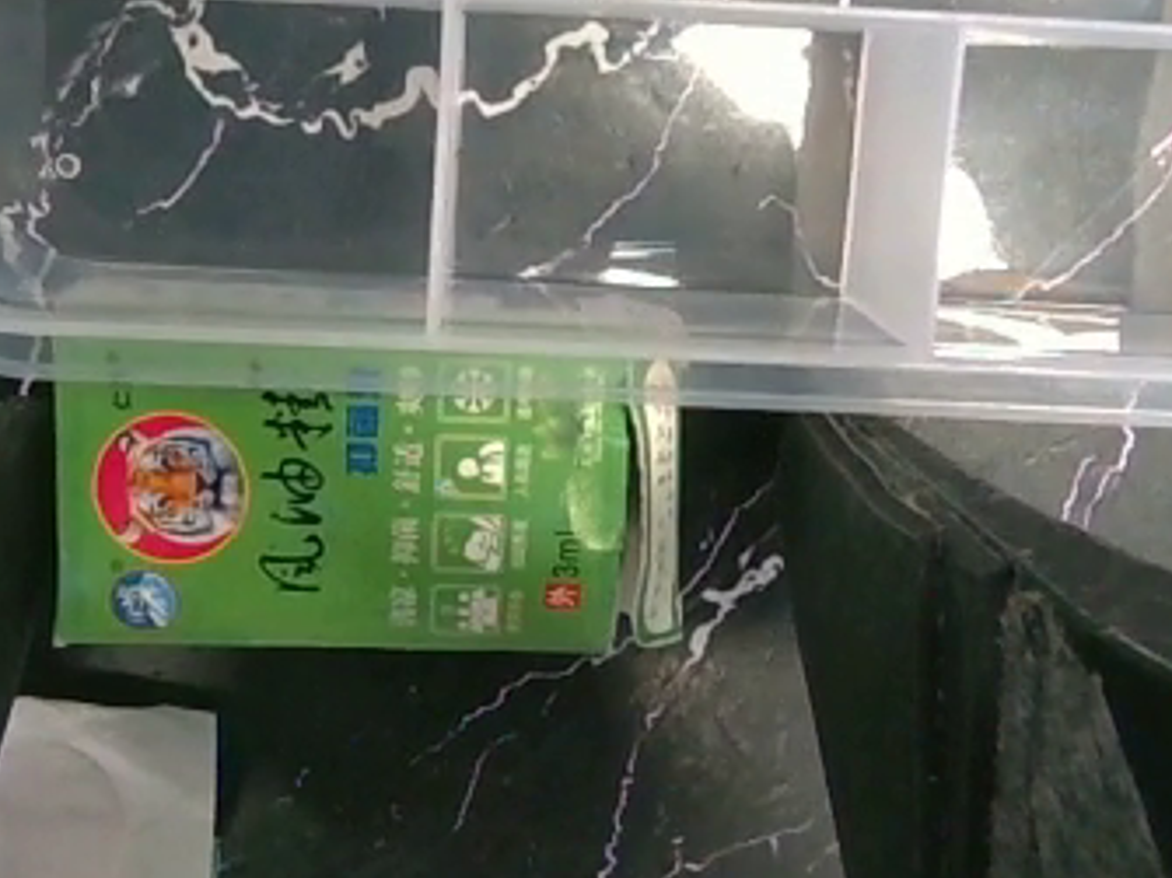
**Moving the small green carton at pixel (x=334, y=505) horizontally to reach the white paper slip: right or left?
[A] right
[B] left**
B

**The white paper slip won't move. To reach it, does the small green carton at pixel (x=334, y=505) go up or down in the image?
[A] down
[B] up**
A

